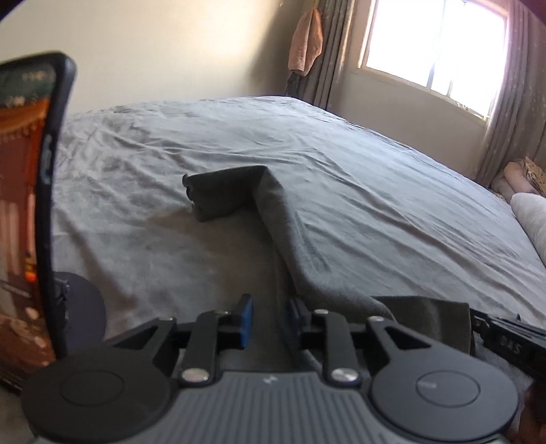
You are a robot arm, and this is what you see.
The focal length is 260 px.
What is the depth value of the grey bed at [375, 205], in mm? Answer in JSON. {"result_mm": 347}
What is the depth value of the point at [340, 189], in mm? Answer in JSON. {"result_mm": 368}
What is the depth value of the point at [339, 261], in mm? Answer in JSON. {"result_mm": 228}
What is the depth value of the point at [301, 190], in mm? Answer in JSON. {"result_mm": 334}
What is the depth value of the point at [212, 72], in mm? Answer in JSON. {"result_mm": 1493}
